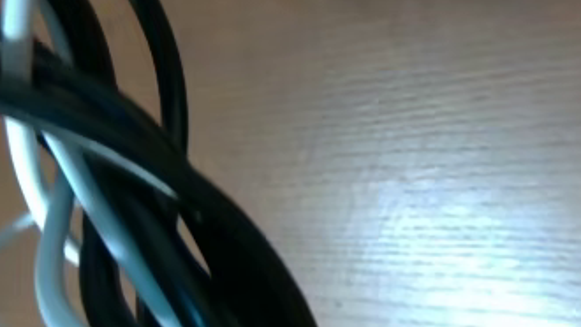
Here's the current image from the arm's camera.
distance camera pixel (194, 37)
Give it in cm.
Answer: 23.4cm.
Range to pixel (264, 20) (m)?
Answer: 0.220m.
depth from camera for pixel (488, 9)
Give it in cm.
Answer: 18.6cm.
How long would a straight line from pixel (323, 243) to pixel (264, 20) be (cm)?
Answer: 9.3cm.
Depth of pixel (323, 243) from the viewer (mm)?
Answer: 241mm.
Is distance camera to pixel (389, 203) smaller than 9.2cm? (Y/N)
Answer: N.
